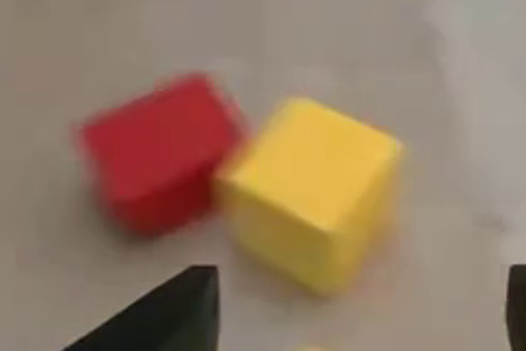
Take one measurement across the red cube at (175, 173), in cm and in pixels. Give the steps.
Actual size ≈ 3.3 cm
Opposite edges: (141, 99), (195, 217)
Size in the image = sqrt((195 - 141)^2 + (217 - 99)^2) = 130 px
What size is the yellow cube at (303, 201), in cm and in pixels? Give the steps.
Actual size ≈ 4.2 cm
Opposite edges: (265, 265), (354, 117)
Size in the image = sqrt((354 - 265)^2 + (265 - 117)^2) = 173 px
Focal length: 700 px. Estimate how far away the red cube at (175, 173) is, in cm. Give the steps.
Distance from the camera = focal length * actual size / size in the image = 700 * 3.3 / 130 = 17.8 cm
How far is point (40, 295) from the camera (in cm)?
17.3
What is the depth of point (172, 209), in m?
0.175
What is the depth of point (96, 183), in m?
0.193
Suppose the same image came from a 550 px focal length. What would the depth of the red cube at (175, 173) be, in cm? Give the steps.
Distance from the camera = focal length * actual size / size in the image = 550 * 3.3 / 130 = 14.0 cm
